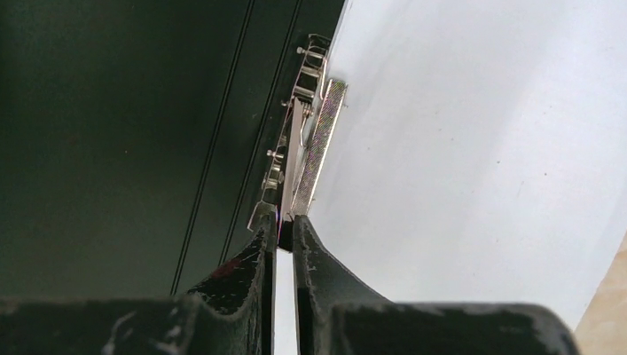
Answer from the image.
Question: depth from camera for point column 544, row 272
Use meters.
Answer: approximately 0.250 meters

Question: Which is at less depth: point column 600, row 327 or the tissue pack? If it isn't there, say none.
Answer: none

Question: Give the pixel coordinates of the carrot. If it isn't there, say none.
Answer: none

